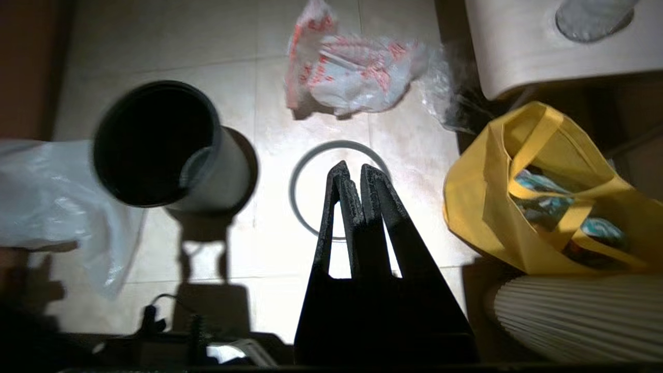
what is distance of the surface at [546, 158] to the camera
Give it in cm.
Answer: 53.5 cm
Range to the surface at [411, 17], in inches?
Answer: 36.5 in
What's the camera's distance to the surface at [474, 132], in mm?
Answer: 796 mm
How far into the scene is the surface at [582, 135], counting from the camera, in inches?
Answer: 17.7 in
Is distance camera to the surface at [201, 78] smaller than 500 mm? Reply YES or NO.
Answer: NO
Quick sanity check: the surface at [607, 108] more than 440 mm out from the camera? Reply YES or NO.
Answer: YES
